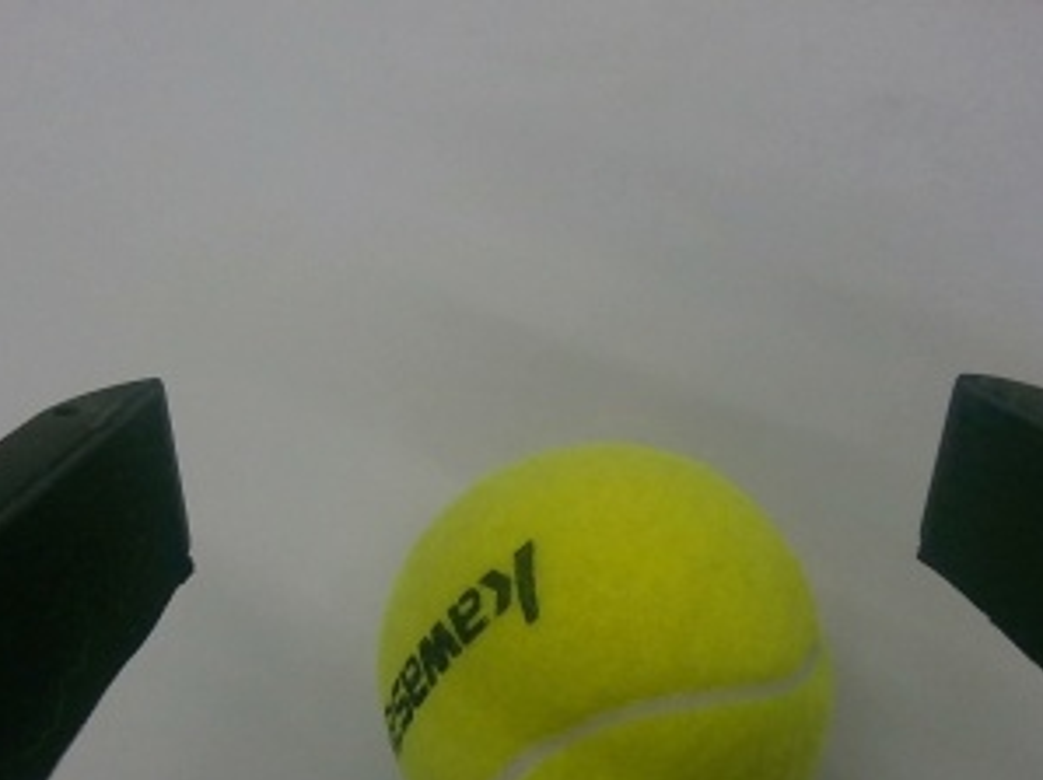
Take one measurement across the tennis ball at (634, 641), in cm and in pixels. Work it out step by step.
Actual size ≈ 5.9 cm
Edge pixels: (379, 641), (820, 641)
Size in the image = 820 − 379 = 441 px
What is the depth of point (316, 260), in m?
0.19
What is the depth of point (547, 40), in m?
0.21
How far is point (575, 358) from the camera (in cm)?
17.3
